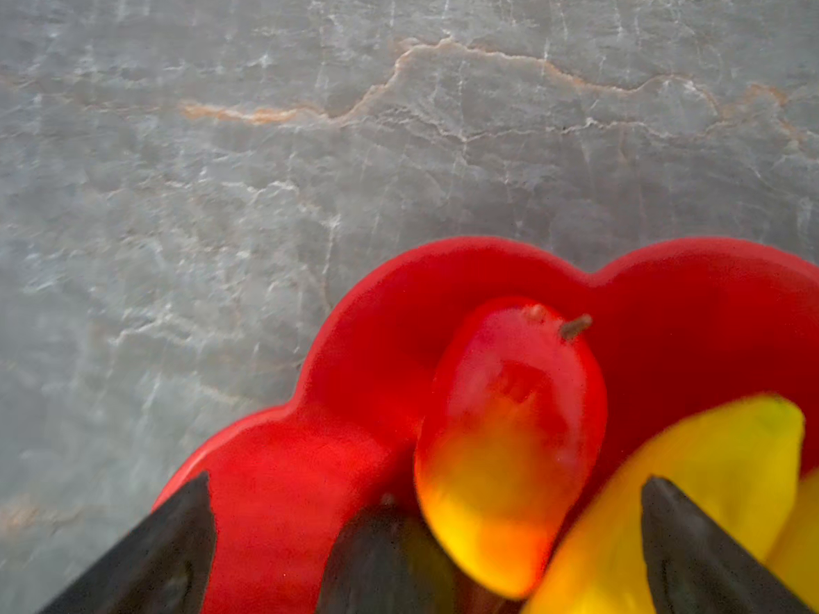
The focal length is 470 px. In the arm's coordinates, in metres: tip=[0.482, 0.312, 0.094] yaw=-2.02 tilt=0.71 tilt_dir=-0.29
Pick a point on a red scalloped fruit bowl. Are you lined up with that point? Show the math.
Red scalloped fruit bowl: at (721, 319)
Spot straight below the gripper: (434, 472)
Offset right in the picture ≈ 0.078 m
Offset up in the picture ≈ 0.036 m
Picture right, in the arm's axes = (cos(yaw), sin(yaw)) = (cos(-2.02), sin(-2.02)) = (-0.434, -0.901)
Picture up, in the arm's axes = (-sin(yaw), cos(yaw)) = (0.901, -0.434)
Move = offset right × picture right + offset up × picture up = 0.078 × (-0.434, -0.901) + 0.036 × (0.901, -0.434) = (-0.001, -0.086) m
Goal = tip + move = (0.482, 0.312) + (-0.001, -0.086) = (0.481, 0.226) m
Length of the move = √((-0.001)² + (-0.086)²) = 0.086 m
Lined up (within 0.02 m)? 0.086 ≥ 0.02, so no
